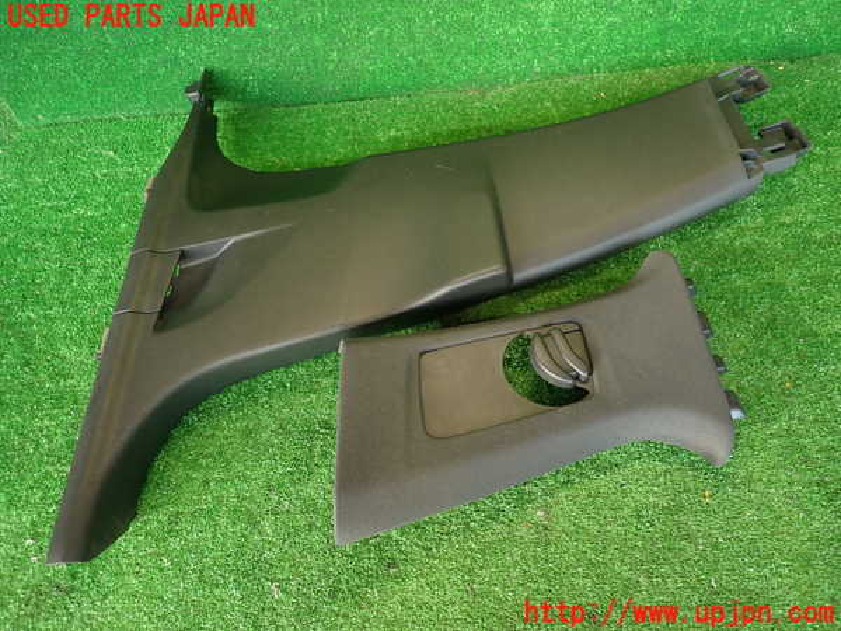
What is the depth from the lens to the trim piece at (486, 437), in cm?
55.7
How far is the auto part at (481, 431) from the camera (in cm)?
55.7
